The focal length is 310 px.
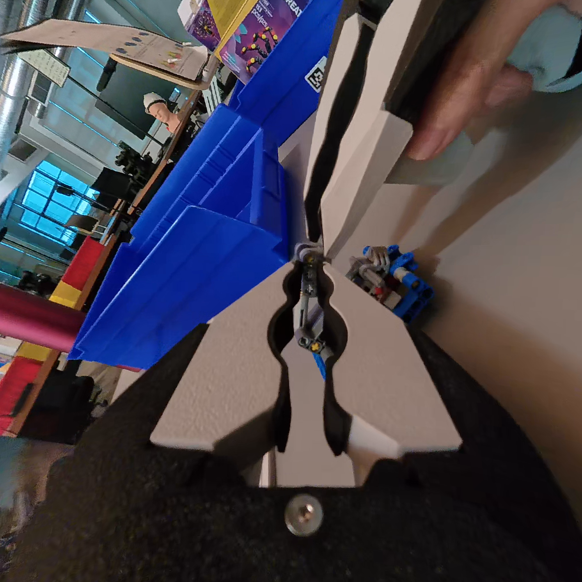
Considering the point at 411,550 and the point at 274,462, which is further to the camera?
the point at 274,462

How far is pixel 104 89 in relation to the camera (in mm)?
4952

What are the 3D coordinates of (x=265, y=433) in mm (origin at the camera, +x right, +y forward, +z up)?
(-5, 69, -31)

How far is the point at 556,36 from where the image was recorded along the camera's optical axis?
0.408 feet

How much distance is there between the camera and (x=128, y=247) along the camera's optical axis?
0.52m

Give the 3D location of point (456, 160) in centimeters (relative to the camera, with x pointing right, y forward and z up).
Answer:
(7.4, 13.7, 5.8)

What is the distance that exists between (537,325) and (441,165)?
0.08 m

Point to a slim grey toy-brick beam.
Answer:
(307,301)

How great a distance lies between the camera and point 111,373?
3.14 meters

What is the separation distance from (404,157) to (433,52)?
0.126 ft

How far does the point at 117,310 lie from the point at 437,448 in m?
0.33

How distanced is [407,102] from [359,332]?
81mm

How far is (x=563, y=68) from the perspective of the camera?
0.14m

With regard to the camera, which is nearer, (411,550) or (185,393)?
(411,550)

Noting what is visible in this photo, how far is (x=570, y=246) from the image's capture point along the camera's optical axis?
126mm

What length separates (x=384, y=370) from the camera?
0.08 metres

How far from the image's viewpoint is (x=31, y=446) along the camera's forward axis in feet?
0.77

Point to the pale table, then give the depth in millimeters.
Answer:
(540, 289), 127 millimeters
